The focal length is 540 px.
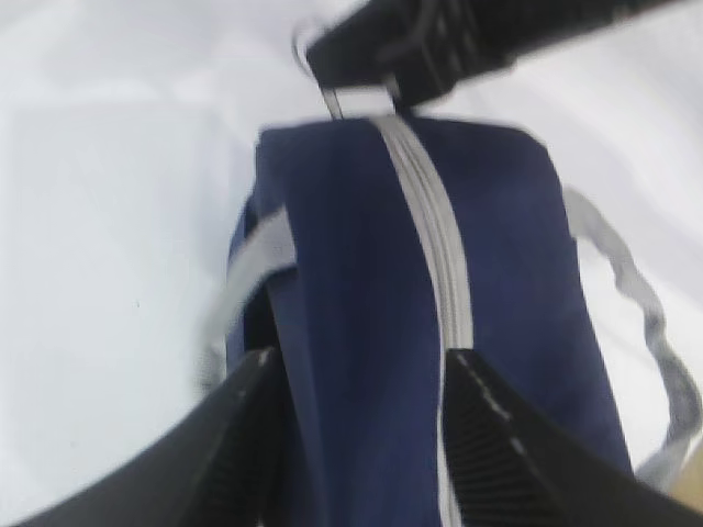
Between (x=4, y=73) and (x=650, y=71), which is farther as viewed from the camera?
(x=650, y=71)

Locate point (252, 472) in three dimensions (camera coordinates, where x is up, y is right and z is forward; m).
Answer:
(-0.039, -0.017, 0.092)

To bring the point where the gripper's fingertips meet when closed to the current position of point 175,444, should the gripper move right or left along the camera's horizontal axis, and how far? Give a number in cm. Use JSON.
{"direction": "left", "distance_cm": 2.8}

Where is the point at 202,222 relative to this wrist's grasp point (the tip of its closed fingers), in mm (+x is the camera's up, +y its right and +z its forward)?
(47, -101, 237)

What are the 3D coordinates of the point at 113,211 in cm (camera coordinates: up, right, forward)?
(2.2, -15.2, 34.7)

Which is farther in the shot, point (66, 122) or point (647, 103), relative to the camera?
point (647, 103)

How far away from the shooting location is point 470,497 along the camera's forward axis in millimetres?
96

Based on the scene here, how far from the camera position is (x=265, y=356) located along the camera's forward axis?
0.110 meters

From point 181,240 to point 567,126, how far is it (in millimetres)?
333

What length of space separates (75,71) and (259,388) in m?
0.308

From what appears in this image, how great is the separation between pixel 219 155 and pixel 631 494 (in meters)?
0.336

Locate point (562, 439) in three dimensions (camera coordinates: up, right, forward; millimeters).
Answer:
(-29, 32, 82)

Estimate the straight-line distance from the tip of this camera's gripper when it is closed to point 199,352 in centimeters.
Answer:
23.8

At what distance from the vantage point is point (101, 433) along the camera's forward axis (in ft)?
1.035

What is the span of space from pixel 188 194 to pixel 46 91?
9.9cm

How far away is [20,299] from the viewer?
32.5 cm

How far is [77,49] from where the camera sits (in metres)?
0.335

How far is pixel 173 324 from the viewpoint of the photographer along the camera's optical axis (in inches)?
13.35

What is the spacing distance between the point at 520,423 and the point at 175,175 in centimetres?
31.7

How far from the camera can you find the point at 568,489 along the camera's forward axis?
68mm

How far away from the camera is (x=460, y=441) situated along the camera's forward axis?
0.101 meters

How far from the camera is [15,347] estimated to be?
1.042 ft

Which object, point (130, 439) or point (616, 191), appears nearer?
point (130, 439)

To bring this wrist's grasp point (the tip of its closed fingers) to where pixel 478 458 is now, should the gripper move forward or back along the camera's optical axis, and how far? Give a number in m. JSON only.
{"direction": "back", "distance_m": 0.030}

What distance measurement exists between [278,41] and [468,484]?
34.1 centimetres
